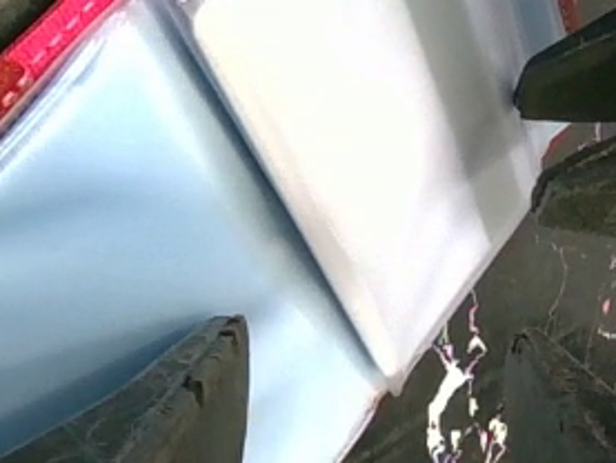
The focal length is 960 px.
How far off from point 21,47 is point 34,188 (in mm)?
17

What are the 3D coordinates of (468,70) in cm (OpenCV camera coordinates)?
(2.9, -2.9, 17.0)

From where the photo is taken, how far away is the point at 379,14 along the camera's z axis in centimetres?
14.9

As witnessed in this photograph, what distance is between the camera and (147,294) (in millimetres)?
134

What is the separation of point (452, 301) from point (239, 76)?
2.95 inches

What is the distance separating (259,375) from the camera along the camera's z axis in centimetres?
15.6

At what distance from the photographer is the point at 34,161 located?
116 mm

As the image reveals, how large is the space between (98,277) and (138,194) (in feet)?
0.039

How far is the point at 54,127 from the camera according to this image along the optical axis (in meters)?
0.117

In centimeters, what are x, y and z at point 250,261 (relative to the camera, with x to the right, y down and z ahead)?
(-0.8, 0.5, 14.7)

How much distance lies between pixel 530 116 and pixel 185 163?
79 mm

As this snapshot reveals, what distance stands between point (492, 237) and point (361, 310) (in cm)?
3.9

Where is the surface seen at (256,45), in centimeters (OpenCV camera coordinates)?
(-0.7, -2.6, 13.4)

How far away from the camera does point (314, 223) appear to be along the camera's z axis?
0.500 feet

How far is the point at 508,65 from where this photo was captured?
178 millimetres

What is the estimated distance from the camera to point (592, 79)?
175mm

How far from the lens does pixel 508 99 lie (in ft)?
0.595
